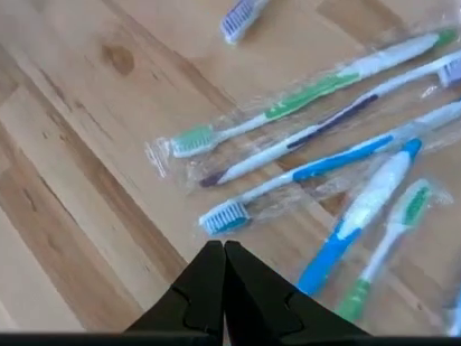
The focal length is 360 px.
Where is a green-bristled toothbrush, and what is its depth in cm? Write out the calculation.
Position in the image: (203, 138)
Opposite edges: (172, 151), (456, 33)
Span in pixels = √((456 - 172)² + (151 - 33)²) = 308 px
True span ≈ 19.8 cm
Depth = focal length × true span / span in pixels = 360 × 19.8 / 308 = 23.1 cm
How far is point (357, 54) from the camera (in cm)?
24.1
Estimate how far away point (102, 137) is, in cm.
28.3
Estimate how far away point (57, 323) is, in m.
0.27
